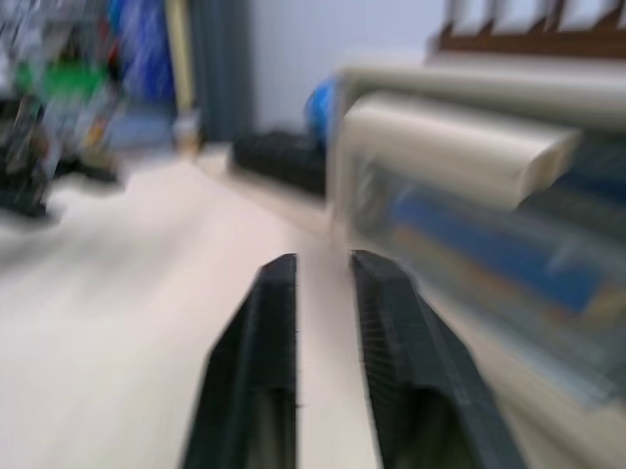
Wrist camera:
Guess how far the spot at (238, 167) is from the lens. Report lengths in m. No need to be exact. Around 0.62 m.
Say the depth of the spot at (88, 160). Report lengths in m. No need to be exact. Around 0.32 m.
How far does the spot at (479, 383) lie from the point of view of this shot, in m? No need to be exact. Around 0.06 m.
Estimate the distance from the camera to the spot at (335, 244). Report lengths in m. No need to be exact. Around 0.38 m.
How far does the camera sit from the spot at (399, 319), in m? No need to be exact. Around 0.07 m.
